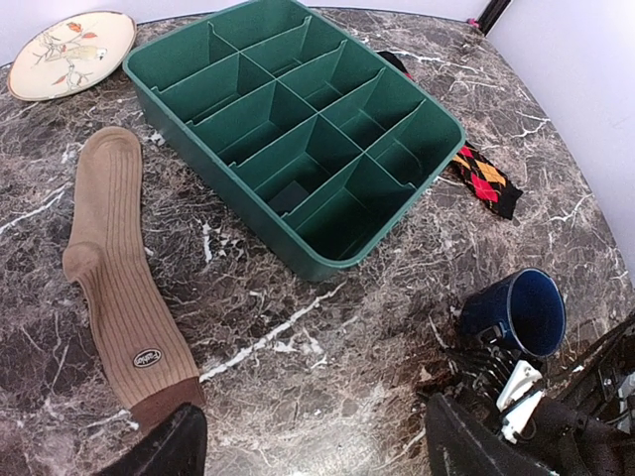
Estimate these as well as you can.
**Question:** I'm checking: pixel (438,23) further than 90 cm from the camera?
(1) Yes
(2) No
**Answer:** 2

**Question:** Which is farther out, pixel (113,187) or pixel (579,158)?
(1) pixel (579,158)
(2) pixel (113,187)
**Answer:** 1

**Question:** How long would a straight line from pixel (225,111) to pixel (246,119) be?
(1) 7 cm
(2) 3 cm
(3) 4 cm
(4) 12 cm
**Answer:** 3

